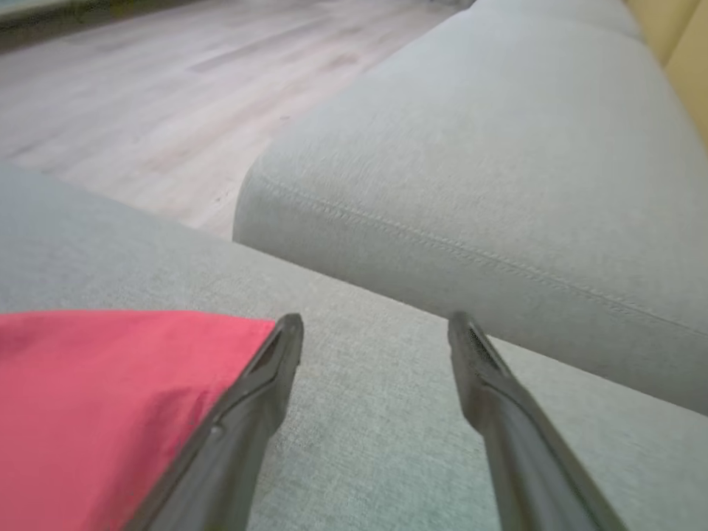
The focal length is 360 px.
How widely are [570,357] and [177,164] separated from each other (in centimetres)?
102.4

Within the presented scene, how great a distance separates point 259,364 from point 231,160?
1044 mm

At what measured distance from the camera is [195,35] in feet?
5.986

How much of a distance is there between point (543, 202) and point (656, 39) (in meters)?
1.205

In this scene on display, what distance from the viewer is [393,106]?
0.453m

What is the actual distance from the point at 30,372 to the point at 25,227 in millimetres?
141

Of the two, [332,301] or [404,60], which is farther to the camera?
[404,60]

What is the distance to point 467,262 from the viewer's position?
0.319m

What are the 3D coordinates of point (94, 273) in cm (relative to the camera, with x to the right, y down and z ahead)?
(-15.4, 0.5, 22.0)

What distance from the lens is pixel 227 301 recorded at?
0.214 metres

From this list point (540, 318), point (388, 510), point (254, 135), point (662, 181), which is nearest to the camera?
point (388, 510)

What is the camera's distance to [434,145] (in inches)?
15.35

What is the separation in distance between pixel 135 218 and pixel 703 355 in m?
0.458

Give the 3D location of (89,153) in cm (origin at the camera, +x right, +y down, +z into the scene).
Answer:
(-71.4, -30.3, 102.0)

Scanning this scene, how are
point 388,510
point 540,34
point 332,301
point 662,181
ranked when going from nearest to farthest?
point 388,510 < point 332,301 < point 662,181 < point 540,34

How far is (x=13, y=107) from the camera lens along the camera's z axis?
3.924ft

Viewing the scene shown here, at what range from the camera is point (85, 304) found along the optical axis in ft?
0.657

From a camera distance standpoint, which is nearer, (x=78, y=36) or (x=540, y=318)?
(x=540, y=318)

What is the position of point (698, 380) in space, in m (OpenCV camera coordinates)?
(0.288, 0.095, 0.276)

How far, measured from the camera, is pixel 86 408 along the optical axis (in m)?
0.133

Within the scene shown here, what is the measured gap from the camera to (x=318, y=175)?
37.2cm

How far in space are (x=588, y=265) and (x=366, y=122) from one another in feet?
0.907
